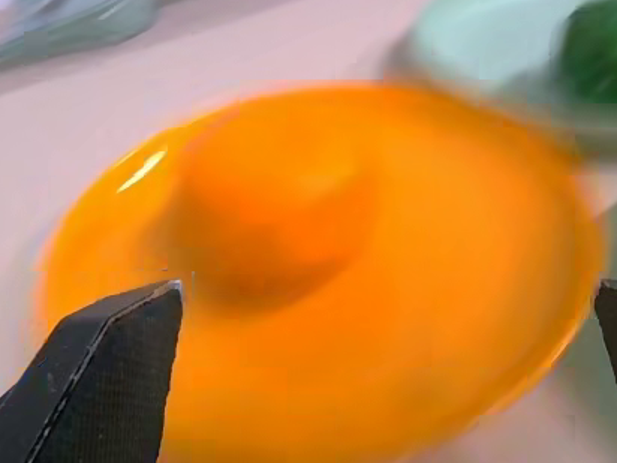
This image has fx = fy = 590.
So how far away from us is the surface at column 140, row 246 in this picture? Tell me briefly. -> Around 24 centimeters.
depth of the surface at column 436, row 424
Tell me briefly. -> Looks like 16 centimeters.
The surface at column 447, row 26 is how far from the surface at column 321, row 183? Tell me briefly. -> Estimated: 20 centimeters.
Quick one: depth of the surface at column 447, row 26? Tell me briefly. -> Maybe 34 centimeters.
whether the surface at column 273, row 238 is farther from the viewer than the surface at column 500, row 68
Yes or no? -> No
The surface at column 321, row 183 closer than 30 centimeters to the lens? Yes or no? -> Yes
